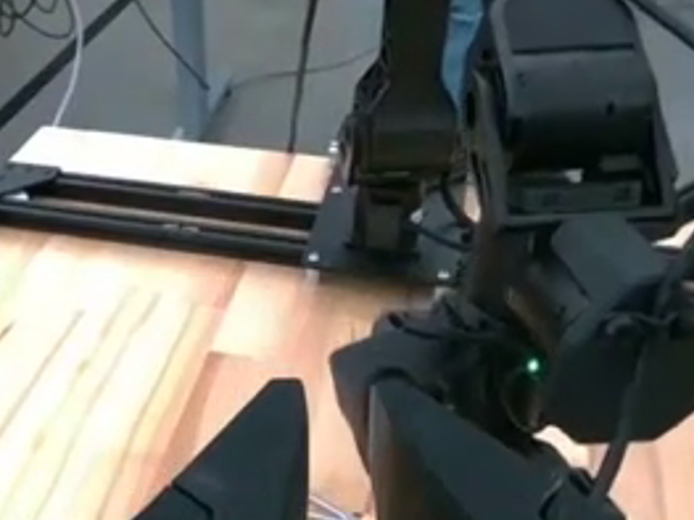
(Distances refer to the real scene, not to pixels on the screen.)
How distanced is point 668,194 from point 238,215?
477mm

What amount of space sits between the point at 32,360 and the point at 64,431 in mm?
84

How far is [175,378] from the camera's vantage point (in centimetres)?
63.0

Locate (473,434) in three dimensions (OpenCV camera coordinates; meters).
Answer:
(0.013, 0.018, 0.090)

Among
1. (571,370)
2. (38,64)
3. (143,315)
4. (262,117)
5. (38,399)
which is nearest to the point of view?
(571,370)

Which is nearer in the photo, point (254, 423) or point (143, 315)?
point (254, 423)

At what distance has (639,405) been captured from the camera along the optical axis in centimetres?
34.1

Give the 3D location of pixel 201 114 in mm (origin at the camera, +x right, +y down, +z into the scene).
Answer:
(-461, -454, 2660)

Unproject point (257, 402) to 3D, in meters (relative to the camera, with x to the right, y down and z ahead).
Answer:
(-0.011, 0.016, 0.098)

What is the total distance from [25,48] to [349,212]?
9.531ft

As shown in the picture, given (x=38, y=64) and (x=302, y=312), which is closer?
(x=302, y=312)

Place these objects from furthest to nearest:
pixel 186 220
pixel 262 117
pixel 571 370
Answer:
pixel 262 117 → pixel 186 220 → pixel 571 370

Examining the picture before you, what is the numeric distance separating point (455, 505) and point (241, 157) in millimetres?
829

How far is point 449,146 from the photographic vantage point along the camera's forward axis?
0.651 metres

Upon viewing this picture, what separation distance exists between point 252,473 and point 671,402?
30.0cm

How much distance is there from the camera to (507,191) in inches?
14.64

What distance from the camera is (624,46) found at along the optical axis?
37.9 centimetres

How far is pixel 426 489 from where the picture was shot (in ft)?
0.265

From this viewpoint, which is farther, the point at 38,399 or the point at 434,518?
the point at 38,399

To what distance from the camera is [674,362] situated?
335mm

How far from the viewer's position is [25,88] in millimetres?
2993

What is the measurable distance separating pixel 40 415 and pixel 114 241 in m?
0.214

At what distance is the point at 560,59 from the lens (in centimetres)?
36.9
